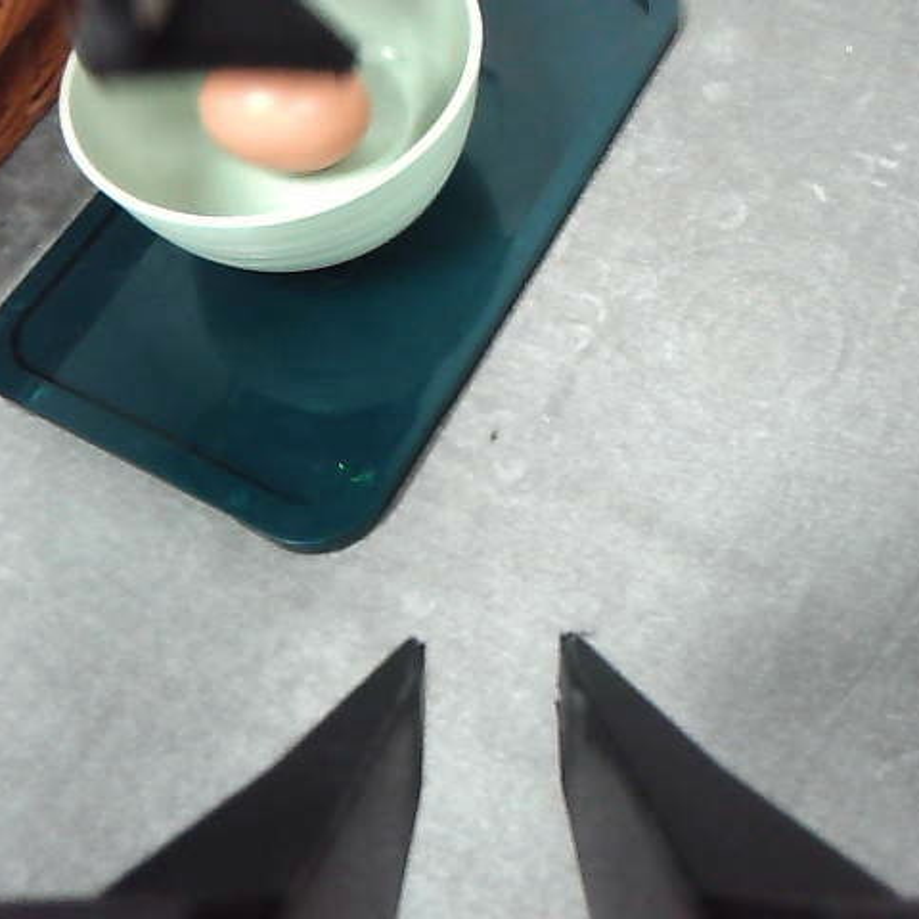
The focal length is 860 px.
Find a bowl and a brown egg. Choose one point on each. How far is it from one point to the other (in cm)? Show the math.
Bowl: pixel (138, 142), depth ≈ 28.4 cm
Brown egg: pixel (284, 119), depth ≈ 28.3 cm
Gap in the image plane ≈ 4.8 cm
Depth gap = 28.4 − 28.3 = 0.1 cm
Distance = √(gap in the image plane² + depth gap²) = √(4.8² + 0.1²) = 4.8 cm
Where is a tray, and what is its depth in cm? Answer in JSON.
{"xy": [284, 397], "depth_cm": 28.8}
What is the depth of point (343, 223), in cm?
25.6
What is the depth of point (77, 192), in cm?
33.7
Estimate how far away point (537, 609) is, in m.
0.256
